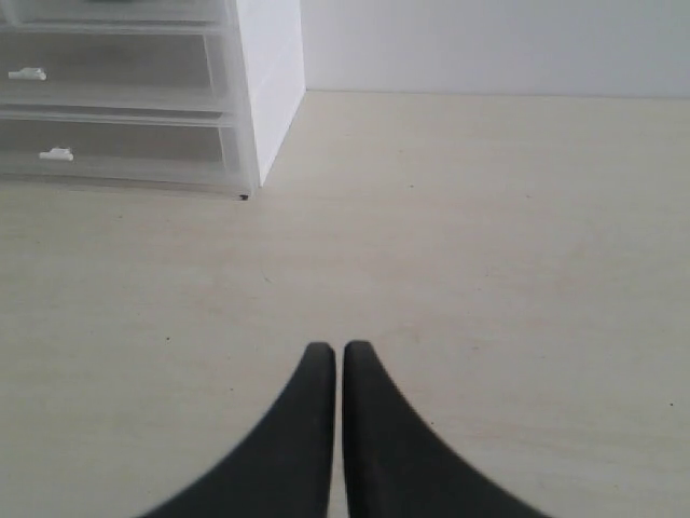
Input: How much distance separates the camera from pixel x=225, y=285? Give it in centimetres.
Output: 39.1
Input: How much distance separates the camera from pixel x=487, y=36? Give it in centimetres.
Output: 61.0
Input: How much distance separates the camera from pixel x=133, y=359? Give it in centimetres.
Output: 33.7
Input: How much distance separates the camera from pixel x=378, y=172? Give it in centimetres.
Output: 51.6
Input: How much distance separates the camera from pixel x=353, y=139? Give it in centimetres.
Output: 57.2
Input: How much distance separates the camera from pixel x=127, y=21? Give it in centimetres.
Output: 41.1
